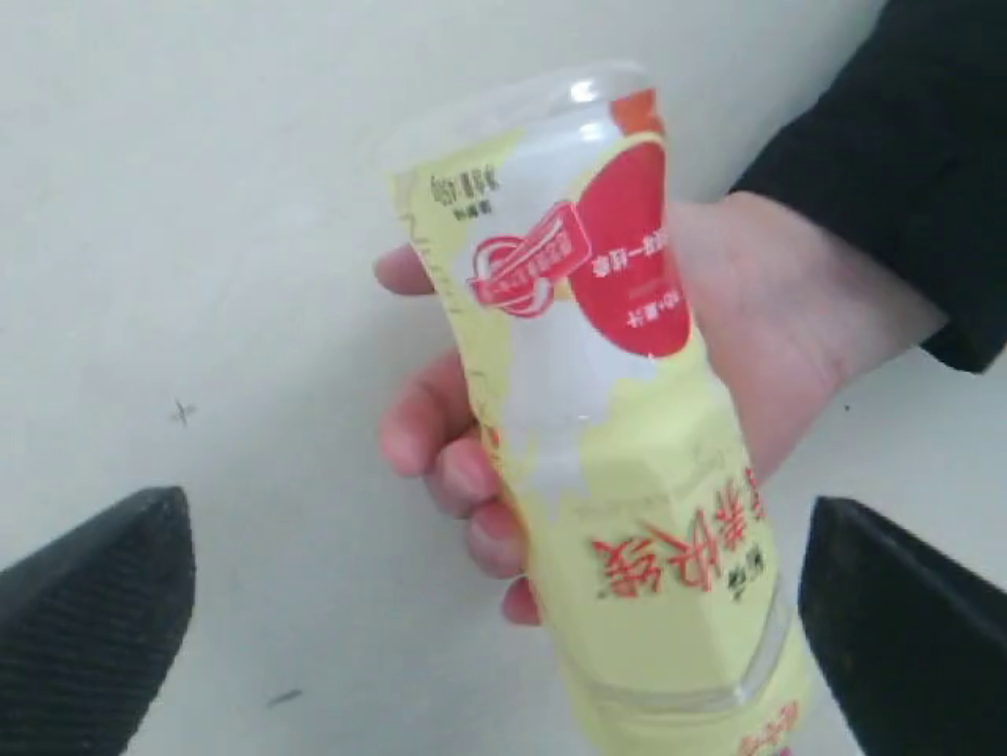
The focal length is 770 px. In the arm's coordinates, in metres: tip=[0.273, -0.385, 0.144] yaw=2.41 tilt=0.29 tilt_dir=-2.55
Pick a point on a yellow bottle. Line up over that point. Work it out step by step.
Yellow bottle: at (661, 537)
Where the gripper would land: (493, 476)
Error right in the image: about 0.025 m
Error up in the image: about -0.001 m
Image right, in the arm's axes = (cos(yaw), sin(yaw)) = (cos(2.41), sin(2.41)) = (-0.744, 0.668)
Image up, in the arm's axes = (-sin(yaw), cos(yaw)) = (-0.668, -0.744)
Move = error right * image right + error up * image up = 0.025 * (-0.744, 0.668) + (-0.001) * (-0.668, -0.744) = (-0.018, 0.017) m
Target = tip + move = (0.273, -0.385) + (-0.018, 0.017) = (0.255, -0.368) m
Distance to move = sqrt((-0.018)^2 + 0.017^2) = 0.025 m
Lined up before moving (within 0.02 m)? 0.025 >= 0.02, so no
